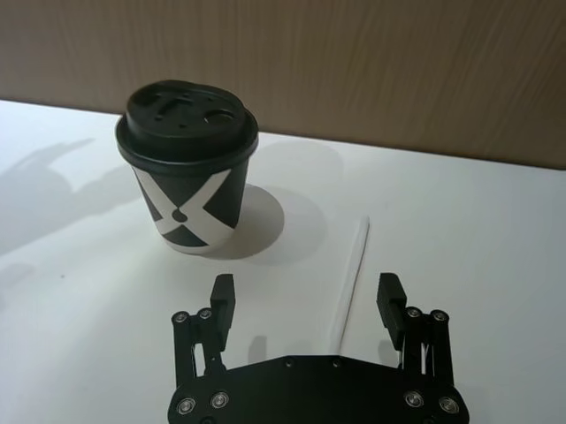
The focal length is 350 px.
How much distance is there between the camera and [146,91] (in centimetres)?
22.7

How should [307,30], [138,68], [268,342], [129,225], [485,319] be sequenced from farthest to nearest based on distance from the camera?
[138,68], [307,30], [129,225], [485,319], [268,342]

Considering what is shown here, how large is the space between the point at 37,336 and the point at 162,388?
8.8 centimetres

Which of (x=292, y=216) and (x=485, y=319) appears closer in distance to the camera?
(x=485, y=319)

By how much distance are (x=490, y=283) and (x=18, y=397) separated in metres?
0.33

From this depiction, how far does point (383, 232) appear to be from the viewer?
31.5 cm

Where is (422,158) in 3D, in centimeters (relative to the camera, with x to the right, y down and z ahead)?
(16.3, -6.3, 40.9)

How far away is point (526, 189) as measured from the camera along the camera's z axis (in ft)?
1.28

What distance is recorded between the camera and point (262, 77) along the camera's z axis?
0.36 meters

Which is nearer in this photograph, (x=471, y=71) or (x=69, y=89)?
(x=471, y=71)

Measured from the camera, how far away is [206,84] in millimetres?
374

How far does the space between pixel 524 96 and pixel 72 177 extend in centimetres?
45.5

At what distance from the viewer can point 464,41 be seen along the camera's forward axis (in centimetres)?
32.1

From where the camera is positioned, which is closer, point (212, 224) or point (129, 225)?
point (212, 224)

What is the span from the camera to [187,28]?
33.8 centimetres

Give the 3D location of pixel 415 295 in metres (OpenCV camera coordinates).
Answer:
(0.101, 0.065, 0.267)

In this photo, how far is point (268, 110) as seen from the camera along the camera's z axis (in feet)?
1.28

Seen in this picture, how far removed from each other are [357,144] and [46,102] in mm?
374

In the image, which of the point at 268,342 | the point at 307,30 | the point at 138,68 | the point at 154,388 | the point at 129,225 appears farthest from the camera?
the point at 138,68

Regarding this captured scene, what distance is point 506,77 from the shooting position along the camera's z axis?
0.34m

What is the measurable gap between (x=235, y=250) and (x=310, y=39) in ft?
0.71

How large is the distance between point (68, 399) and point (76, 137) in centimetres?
28.0

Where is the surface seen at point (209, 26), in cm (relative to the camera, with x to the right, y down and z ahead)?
(-7.3, -18.0, 33.5)
